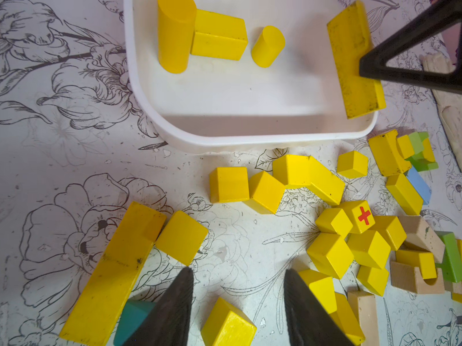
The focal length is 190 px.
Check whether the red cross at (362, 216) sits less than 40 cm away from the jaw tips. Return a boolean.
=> True
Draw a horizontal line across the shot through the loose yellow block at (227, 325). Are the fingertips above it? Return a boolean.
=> True
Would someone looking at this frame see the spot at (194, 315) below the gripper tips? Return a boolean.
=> True
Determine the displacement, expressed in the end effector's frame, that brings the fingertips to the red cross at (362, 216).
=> Right 14.3 cm / down 5.9 cm / forward 11.6 cm
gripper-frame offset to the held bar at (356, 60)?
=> Right 10.6 cm / up 9.2 cm / forward 13.8 cm
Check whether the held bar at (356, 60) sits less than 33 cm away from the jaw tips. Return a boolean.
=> True
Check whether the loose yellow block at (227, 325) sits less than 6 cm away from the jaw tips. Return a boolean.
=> False
